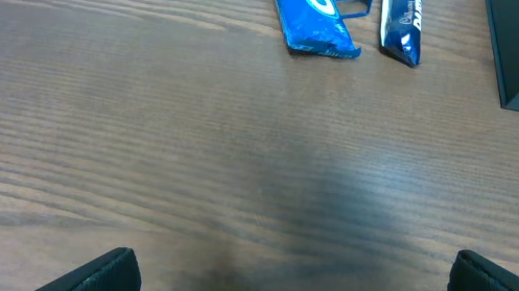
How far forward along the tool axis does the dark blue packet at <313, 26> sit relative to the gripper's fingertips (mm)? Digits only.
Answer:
196
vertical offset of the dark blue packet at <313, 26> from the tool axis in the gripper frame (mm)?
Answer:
up: 42
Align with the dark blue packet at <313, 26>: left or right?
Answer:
right
